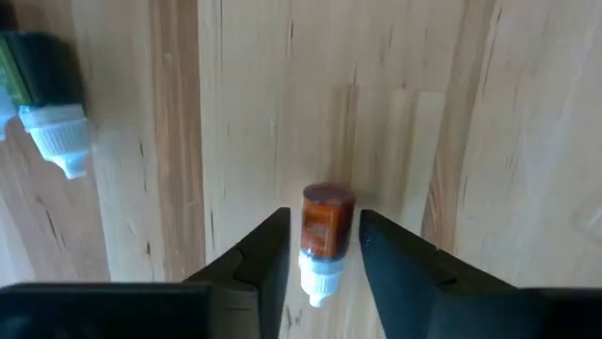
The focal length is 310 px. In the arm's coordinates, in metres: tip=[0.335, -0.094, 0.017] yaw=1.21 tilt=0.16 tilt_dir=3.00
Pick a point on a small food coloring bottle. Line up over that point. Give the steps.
Small food coloring bottle: pixel (326, 232)
Where the gripper would land: (331, 225)
Gap right in the image ≈ -0.002 m
Gap up in the image ≈ 0.000 m
Image right, in the arm's axes = (cos(yaw), sin(yaw)) = (cos(1.21), sin(1.21)) = (0.353, 0.936)
Image up, in the arm's axes = (-sin(yaw), cos(yaw)) = (-0.936, 0.353)
Move = gap right · image right + gap up · image up = -0.002 · (0.353, 0.936) + 0.000 · (-0.936, 0.353) = (-0.001, -0.002) m
Target = tip + move = (0.335, -0.094) + (-0.001, -0.002) = (0.334, -0.096) m
Distance to move = √((-0.001)² + (-0.002)²) = 0.002 m
Lined up before moving (within 0.02 m)? 0.002 < 0.02, so yes
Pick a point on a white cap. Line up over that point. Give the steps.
White cap: pixel (62, 135)
Where the gripper would land: (331, 225)
Gap right in the image ≈ -0.091 m
Gap up in the image ≈ 0.033 m
Image right, in the arm's axes = (cos(yaw), sin(yaw)) = (cos(1.21), sin(1.21)) = (0.353, 0.936)
Image up, in the arm's axes = (-sin(yaw), cos(yaw)) = (-0.936, 0.353)
Move = gap right · image right + gap up · image up = -0.091 · (0.353, 0.936) + 0.033 · (-0.936, 0.353) = (-0.063, -0.074) m
Target = tip + move = (0.335, -0.094) + (-0.063, -0.074) = (0.272, -0.168) m
Distance to move = √((-0.063)² + (-0.074)²) = 0.097 m
Lined up before moving (within 0.02 m)? 0.097 ≥ 0.02, so no
